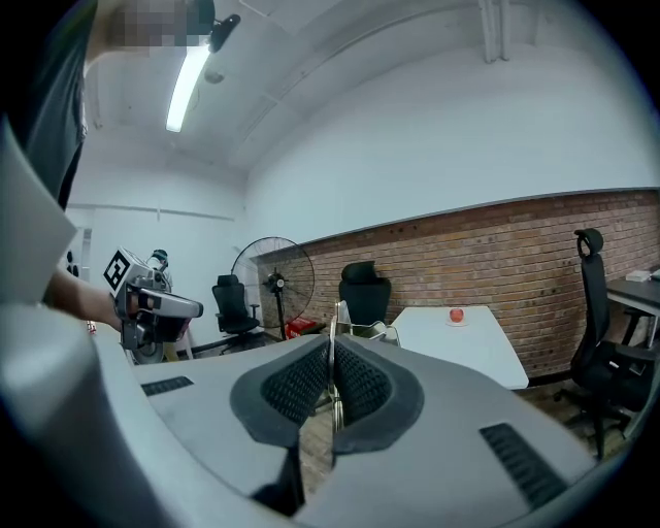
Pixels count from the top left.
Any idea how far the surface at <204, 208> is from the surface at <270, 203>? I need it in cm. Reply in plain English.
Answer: Taking depth into account, the surface at <204, 208> and the surface at <270, 203> are 132.7 centimetres apart.
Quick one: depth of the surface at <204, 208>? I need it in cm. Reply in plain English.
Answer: The surface at <204, 208> is at a depth of 229.2 centimetres.
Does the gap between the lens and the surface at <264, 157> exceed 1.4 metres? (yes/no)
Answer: yes
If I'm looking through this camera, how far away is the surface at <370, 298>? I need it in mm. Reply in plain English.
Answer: From where the picture was taken, the surface at <370, 298> is about 1233 millimetres away.
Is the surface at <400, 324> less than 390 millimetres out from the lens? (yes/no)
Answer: no
